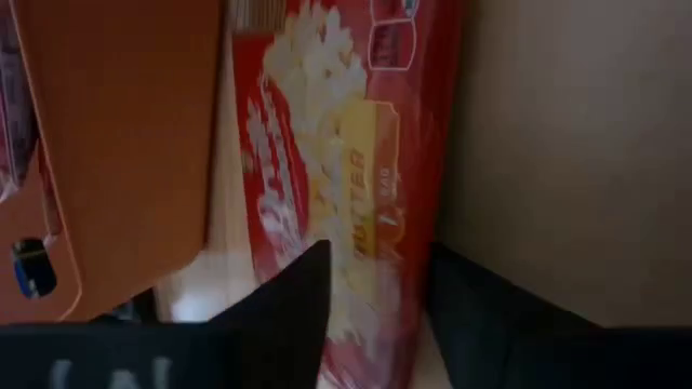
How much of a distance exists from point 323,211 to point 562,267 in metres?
0.068

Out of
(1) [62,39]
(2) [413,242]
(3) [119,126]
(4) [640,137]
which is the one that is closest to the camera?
(4) [640,137]

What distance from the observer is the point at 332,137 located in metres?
0.104

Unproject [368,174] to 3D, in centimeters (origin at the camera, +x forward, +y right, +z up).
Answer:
(9.5, 0.5, 0.6)

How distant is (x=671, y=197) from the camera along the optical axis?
0.068 meters

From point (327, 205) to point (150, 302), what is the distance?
0.340 m

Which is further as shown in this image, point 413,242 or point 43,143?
point 43,143

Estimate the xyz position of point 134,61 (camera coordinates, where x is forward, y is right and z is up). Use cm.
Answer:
(14.0, -8.6, 5.5)

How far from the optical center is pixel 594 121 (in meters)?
0.073

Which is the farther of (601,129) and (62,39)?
(62,39)

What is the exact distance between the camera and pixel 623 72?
69mm

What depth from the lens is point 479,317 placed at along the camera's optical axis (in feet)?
0.223

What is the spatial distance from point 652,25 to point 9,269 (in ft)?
1.141

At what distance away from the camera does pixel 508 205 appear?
0.090 m

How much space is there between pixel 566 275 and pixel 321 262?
0.060m

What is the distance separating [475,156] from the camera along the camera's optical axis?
0.093 meters

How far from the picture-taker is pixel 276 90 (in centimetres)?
12.4
